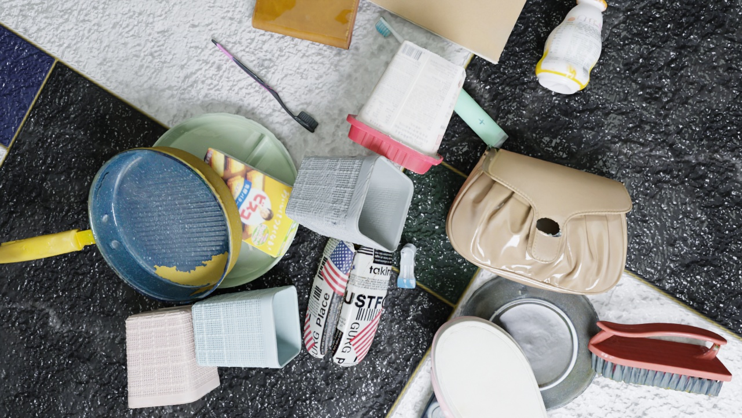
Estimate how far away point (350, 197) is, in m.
0.572
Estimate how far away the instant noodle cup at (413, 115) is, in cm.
62.0
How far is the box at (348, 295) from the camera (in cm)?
68.0
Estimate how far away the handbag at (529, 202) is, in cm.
61.6
